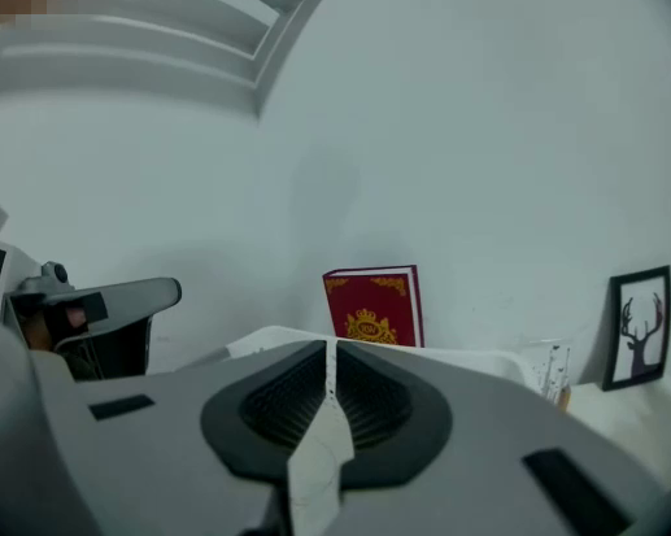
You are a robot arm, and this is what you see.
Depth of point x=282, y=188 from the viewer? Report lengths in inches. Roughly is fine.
21 inches
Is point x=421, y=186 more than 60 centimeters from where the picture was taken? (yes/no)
no
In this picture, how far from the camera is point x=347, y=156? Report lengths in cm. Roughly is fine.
40 centimeters
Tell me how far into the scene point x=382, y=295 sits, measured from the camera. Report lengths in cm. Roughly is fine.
31 centimeters
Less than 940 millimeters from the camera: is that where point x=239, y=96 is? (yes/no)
yes
